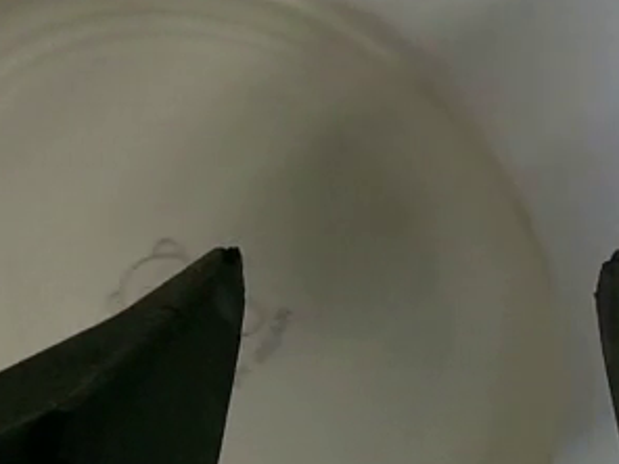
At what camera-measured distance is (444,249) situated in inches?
7.91

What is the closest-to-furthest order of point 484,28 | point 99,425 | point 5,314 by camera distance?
1. point 99,425
2. point 484,28
3. point 5,314

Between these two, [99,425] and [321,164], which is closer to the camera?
[99,425]

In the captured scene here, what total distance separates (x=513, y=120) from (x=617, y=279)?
0.068 meters

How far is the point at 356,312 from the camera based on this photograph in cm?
21.6

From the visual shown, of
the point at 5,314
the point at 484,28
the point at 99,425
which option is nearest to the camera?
the point at 99,425

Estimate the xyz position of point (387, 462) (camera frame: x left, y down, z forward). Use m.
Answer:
(-0.022, 0.062, 0.230)

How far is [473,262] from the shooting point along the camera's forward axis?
200 mm

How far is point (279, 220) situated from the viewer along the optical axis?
0.696ft

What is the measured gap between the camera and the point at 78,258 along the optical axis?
0.750ft

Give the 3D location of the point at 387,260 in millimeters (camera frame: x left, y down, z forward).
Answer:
(-20, 7, 208)

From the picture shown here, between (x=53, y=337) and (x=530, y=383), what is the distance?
128mm

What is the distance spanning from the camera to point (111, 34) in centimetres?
20.1

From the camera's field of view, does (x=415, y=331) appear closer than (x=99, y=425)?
No

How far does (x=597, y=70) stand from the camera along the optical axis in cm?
18.1

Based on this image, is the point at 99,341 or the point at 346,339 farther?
the point at 346,339

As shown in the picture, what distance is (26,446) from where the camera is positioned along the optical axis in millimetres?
75

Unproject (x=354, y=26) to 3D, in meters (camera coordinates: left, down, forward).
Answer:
(-0.011, -0.048, 0.190)

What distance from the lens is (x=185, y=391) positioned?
0.118 meters

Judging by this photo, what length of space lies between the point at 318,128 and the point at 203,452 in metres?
0.094

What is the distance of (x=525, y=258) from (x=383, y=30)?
6.5cm

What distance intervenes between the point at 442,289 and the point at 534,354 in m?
0.028
